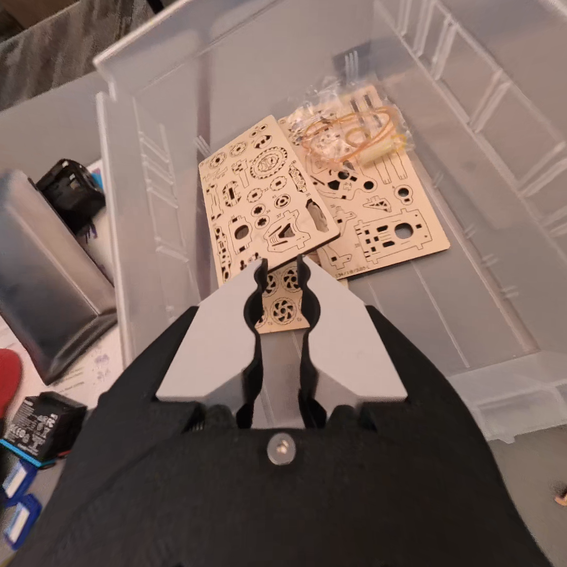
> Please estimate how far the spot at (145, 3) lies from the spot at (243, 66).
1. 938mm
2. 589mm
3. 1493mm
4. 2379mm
4.
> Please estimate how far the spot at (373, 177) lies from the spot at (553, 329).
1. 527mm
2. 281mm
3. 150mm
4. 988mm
3.
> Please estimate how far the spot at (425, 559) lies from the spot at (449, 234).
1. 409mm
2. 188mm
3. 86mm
2.
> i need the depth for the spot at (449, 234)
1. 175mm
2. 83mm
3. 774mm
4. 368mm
1.
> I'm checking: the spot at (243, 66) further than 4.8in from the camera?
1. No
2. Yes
2.
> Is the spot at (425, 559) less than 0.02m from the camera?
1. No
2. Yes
1.
